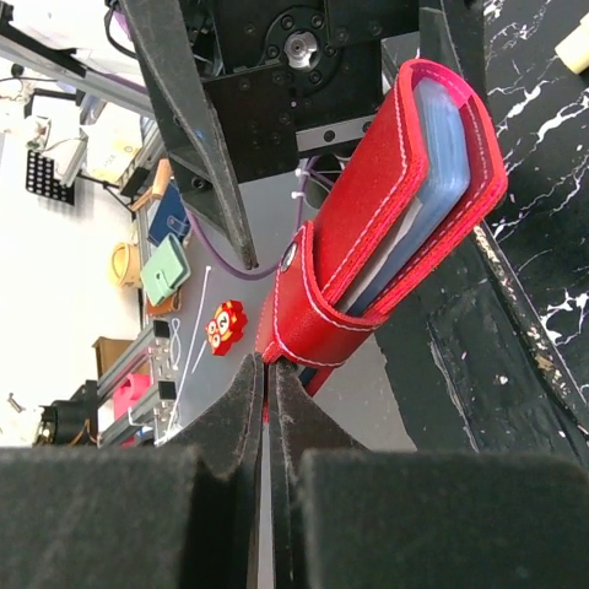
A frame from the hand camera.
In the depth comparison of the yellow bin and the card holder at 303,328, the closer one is the card holder.
